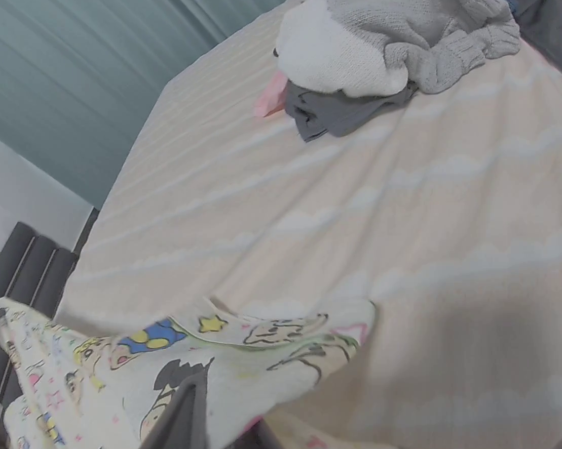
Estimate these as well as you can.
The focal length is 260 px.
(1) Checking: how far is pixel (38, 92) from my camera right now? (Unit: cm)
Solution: About 103.4 cm.
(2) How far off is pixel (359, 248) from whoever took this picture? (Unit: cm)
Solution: 18.6 cm.
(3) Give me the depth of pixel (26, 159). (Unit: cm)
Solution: I'd say 130.8 cm.
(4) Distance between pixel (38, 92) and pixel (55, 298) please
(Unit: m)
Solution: Close to 1.391 m.
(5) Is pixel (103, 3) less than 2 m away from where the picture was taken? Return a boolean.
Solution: True
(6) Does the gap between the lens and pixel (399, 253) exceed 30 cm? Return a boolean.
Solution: False
